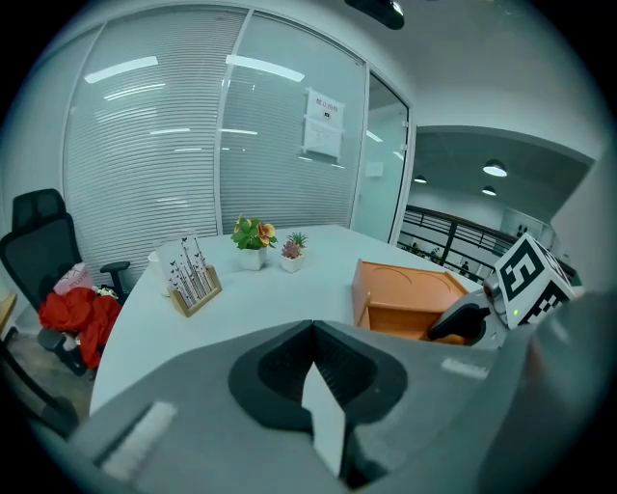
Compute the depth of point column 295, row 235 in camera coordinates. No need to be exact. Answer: ~0.45 m
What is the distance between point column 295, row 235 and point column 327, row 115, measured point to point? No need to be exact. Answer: ~0.99 m
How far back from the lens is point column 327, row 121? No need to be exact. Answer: ~0.82 m
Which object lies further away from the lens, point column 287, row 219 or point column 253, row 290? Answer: point column 287, row 219
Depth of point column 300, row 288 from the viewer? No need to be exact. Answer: ~0.33 m
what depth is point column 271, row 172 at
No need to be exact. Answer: ~0.81 m
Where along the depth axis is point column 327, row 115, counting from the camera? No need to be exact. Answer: ~0.80 m
